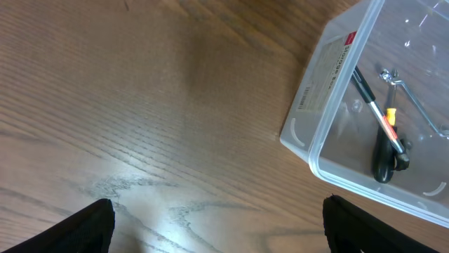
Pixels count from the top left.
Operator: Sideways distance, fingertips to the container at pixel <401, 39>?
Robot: Should be 9.1 inches right.
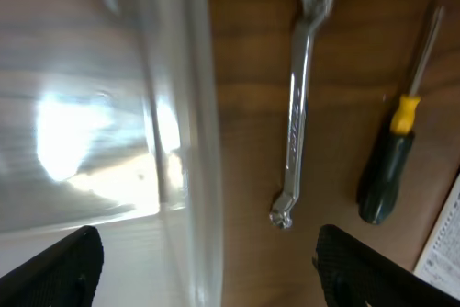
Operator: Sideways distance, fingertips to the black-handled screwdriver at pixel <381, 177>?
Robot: Should be 4.7 inches right.
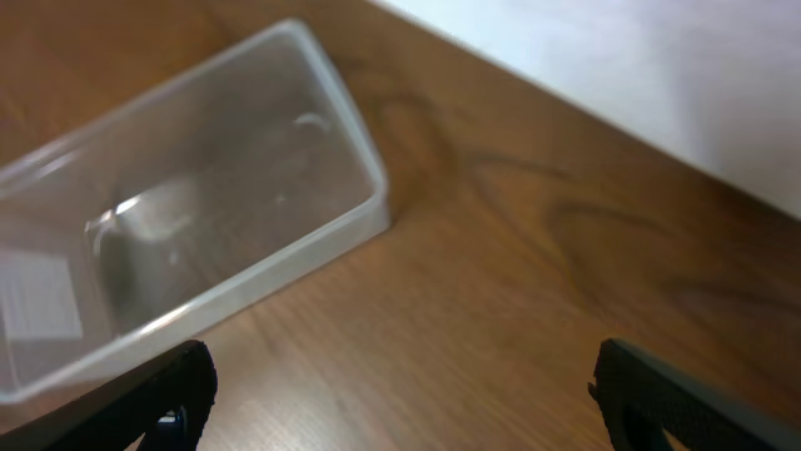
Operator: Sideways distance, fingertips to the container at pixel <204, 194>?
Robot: Should be 7.8 inches left.
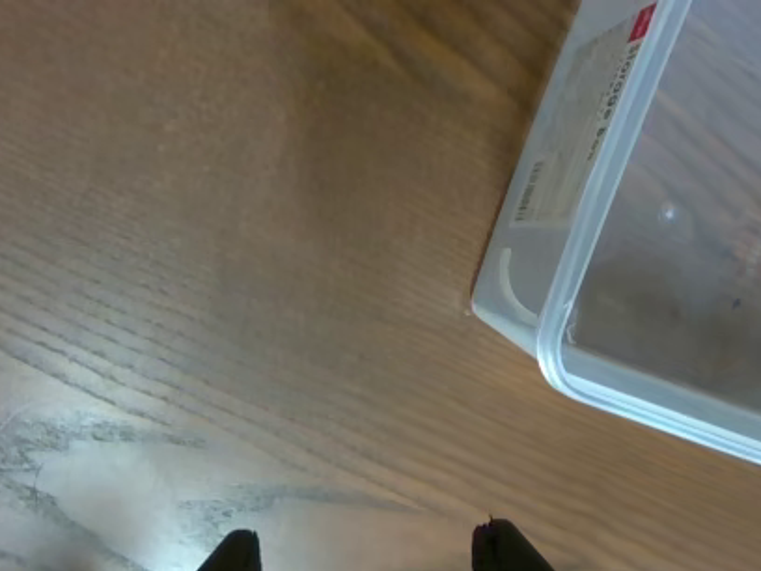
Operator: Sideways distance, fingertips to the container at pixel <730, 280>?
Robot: Should be 7.1 inches right.
